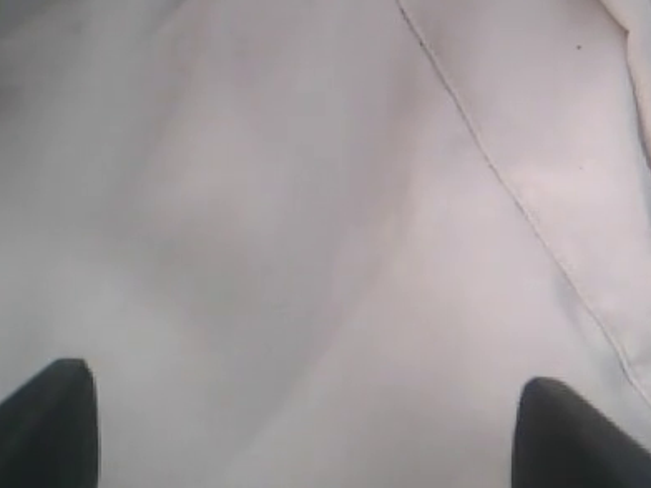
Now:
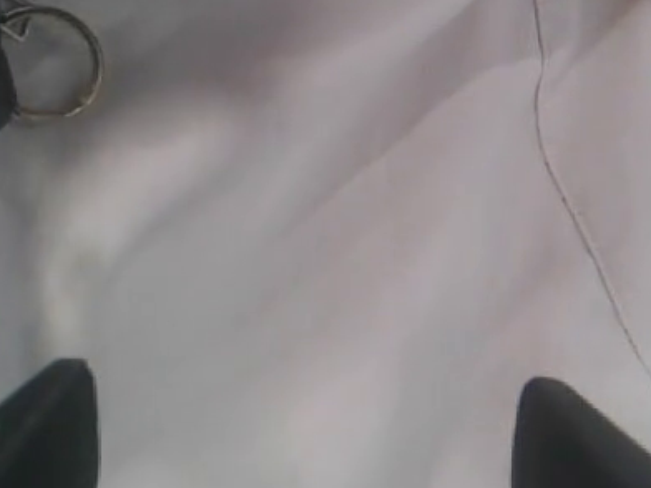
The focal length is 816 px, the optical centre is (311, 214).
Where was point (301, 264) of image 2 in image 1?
[163, 148]
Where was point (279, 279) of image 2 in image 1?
[143, 166]
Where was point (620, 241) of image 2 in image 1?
[476, 72]
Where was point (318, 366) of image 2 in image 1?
[194, 241]
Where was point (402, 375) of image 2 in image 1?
[279, 236]
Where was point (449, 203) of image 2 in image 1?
[306, 64]
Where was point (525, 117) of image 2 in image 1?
out of view
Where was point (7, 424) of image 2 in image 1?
on the gripper
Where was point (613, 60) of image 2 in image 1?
out of view
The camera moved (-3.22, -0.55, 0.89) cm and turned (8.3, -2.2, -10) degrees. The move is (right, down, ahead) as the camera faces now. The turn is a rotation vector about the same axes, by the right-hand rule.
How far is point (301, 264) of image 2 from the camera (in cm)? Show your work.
Match in image 1: (163, 148)
Lens distortion: small
With the camera's turn undone = (163, 148) rotated by (-8.3, 2.2, 10) degrees = (199, 244)
Disparity in x = 199 - 301 = -102 px
Pixels from centre = 199 - 311 = -112 px
Depth = (focal length * move right - pixels from centre * move ahead) / disparity = (816 * (-3.22) - (-112) * 0.89) / (-102) = (-2627.52 - (-99.68)) / (-102) = -2527.84 / (-102) = 24.8 cm
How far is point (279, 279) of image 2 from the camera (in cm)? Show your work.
Match in image 1: (143, 166)
Lens distortion: small
With the camera's turn undone = (143, 166) rotated by (-8.3, 2.2, 10) degrees = (176, 258)
Disparity in x = 176 - 279 = -103 px
Pixels from centre = 176 - 311 = -135 px
Depth = (focal length * move right - pixels from centre * move ahead) / disparity = (816 * (-3.22) - (-135) * 0.89) / (-103) = (-2627.52 - (-120.15)) / (-103) = -2507.37 / (-103) = 24.3 cm
